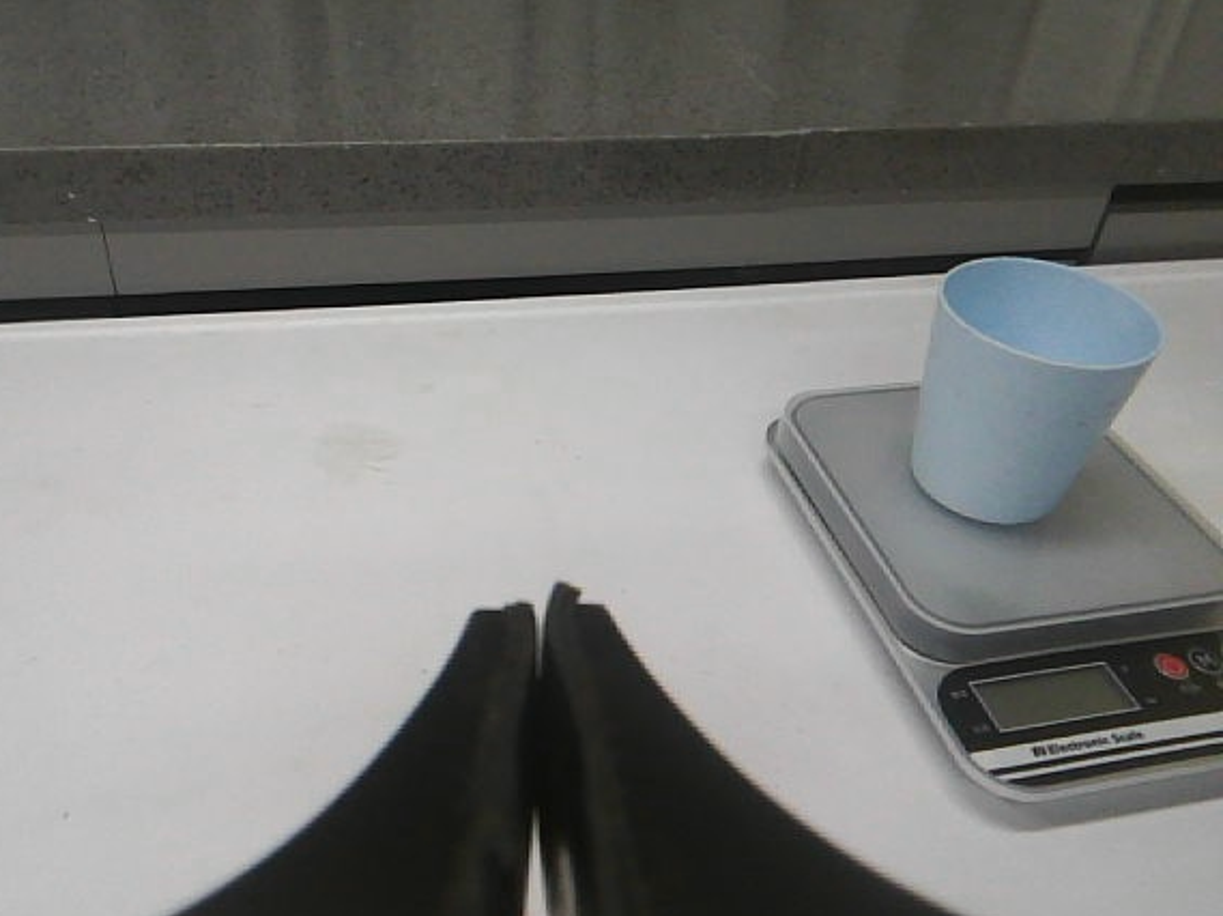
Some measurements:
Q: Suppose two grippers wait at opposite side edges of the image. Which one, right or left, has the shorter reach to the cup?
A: right
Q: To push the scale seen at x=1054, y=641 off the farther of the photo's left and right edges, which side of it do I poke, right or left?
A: right
